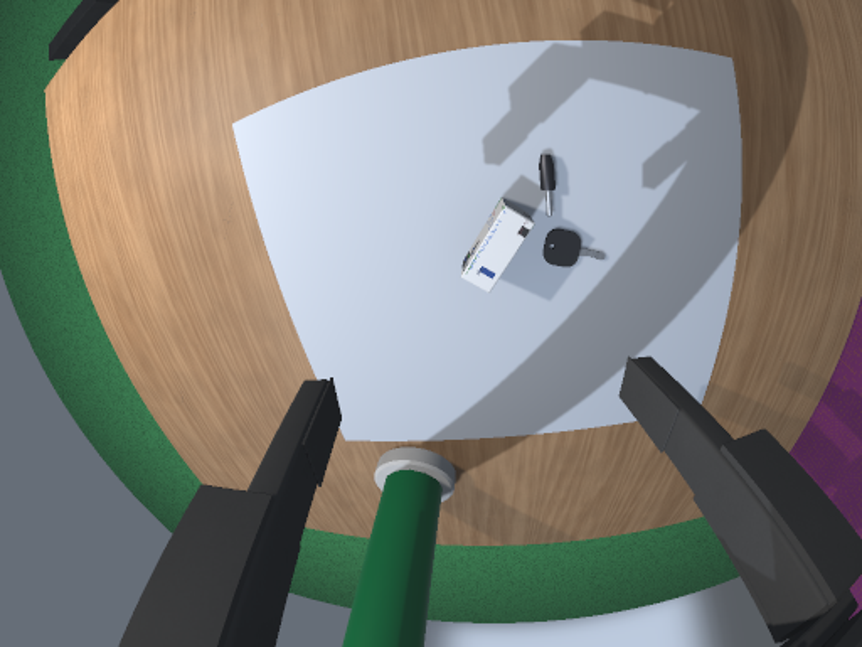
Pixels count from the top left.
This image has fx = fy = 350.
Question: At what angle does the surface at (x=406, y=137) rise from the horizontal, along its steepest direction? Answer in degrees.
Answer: 0

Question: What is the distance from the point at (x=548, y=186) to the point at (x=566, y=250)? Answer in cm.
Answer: 4.8

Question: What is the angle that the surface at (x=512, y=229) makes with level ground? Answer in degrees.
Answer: 0

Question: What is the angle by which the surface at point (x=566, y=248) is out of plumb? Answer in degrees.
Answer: 90

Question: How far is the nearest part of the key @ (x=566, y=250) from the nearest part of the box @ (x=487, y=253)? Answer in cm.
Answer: 2.0

